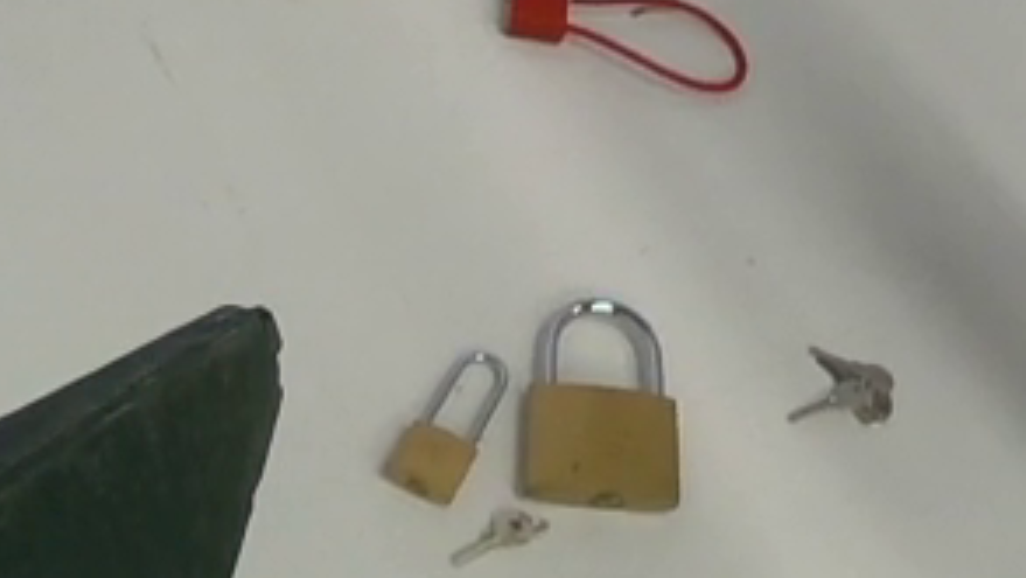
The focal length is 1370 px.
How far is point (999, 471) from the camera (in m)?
0.66
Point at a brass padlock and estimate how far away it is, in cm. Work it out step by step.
Location: (593, 443)
Opposite edges: (527, 404), (674, 404)
Size in the image = 674 - 527 = 147 px
Actual size: about 6.5 cm
Depth = focal length * actual size / size in the image = 1370 * 6.5 / 147 = 60.6 cm
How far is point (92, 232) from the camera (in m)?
0.58
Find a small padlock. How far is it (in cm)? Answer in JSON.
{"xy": [432, 460], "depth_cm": 55.6}
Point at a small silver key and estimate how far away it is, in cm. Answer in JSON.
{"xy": [509, 530], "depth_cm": 55.8}
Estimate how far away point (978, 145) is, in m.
0.79
